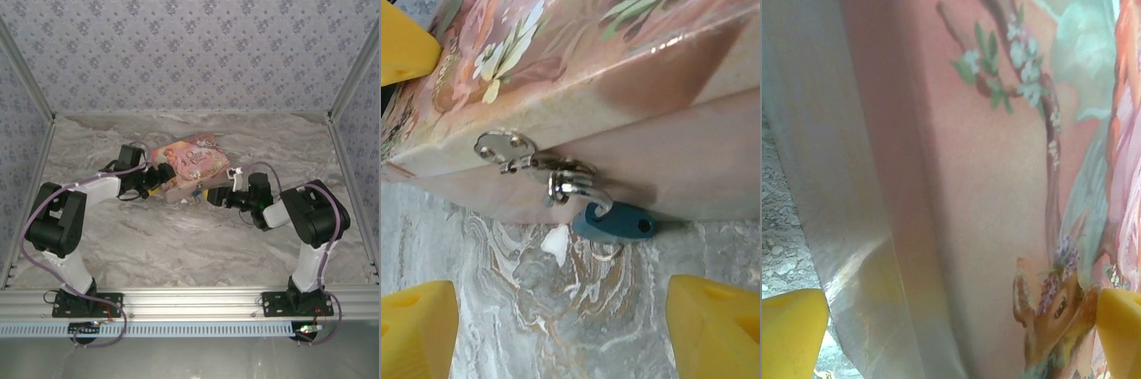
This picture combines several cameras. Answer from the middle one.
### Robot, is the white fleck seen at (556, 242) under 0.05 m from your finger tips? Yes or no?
No

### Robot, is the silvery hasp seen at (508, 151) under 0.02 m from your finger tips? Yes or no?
No

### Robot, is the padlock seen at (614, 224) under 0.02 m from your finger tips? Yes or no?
No

